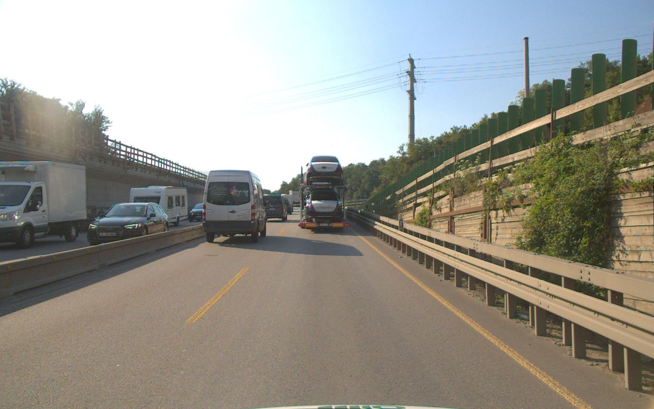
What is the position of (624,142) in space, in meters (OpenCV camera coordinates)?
(3.84, -0.73, 7.25)

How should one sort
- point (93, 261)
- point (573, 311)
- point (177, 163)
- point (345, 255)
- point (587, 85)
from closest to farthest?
point (573, 311) → point (587, 85) → point (93, 261) → point (345, 255) → point (177, 163)

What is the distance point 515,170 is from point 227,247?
1098 centimetres

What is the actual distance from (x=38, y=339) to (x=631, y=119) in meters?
7.65

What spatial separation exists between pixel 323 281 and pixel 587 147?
5.37 metres

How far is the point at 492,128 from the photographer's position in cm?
1296

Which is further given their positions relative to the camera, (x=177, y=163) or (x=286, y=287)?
(x=177, y=163)

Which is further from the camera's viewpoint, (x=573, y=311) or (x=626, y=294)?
(x=573, y=311)

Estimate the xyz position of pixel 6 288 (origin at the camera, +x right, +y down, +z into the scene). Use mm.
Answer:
(-5070, 1291, 8559)

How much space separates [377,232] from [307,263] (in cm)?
1175

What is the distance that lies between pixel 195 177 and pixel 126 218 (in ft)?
185

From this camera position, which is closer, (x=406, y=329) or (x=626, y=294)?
(x=626, y=294)

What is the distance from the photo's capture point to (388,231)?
2075 cm

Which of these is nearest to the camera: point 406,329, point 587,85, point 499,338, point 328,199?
point 499,338

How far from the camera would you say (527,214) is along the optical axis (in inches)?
334

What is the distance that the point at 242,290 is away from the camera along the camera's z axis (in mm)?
9884

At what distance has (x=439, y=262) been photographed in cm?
1270

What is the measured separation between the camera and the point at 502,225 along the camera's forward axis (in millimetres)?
10775

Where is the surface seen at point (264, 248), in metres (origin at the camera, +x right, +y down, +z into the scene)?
(-2.24, 1.51, 18.32)

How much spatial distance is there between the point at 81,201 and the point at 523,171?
1812 centimetres

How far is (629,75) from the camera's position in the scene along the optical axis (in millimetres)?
7583

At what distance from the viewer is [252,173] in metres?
20.5

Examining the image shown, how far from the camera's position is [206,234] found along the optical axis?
792 inches
